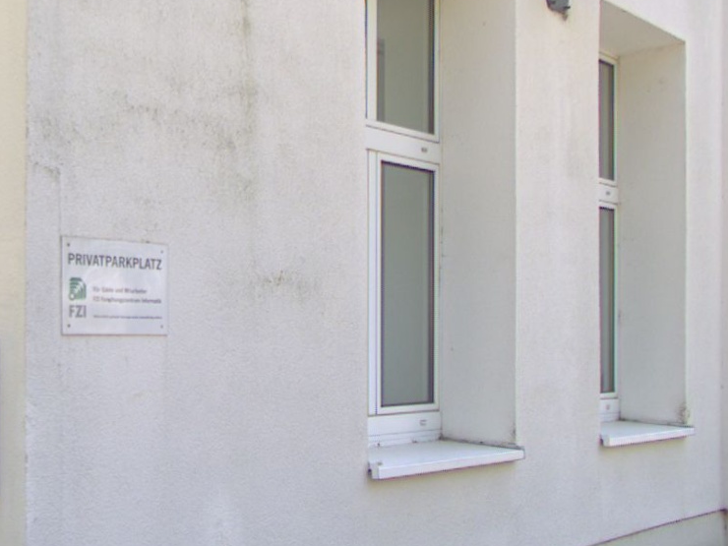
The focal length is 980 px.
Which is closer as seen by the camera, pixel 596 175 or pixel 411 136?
pixel 411 136

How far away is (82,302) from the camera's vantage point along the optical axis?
2830 millimetres

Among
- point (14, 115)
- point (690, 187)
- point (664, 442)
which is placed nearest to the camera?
point (14, 115)

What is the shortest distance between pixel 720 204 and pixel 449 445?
9.73 ft

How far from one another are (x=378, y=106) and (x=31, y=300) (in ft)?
7.99

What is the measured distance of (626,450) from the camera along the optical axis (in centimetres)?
572

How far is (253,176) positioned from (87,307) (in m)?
0.88

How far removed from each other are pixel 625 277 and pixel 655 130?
2.90ft

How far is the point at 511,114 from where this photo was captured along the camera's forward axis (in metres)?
4.94

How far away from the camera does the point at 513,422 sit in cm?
486

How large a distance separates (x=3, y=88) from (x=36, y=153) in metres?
0.24

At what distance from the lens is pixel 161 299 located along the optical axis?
3095 mm

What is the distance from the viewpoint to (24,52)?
9.02ft

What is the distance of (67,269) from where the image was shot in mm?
2758

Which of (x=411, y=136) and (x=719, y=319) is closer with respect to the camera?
(x=411, y=136)

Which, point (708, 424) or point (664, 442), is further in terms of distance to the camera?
point (708, 424)

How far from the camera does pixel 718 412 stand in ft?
21.9

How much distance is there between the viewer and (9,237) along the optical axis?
275 centimetres

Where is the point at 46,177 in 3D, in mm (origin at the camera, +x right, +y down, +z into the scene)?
(-918, -275, 2749)

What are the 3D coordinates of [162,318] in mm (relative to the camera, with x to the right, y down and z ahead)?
(-642, 135, 3080)

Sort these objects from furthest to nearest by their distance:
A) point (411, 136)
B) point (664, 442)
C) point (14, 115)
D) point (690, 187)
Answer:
point (690, 187), point (664, 442), point (411, 136), point (14, 115)

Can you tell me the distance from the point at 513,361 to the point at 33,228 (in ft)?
9.11

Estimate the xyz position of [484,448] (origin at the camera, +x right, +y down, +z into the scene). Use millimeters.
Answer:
(501, 743, 4471)
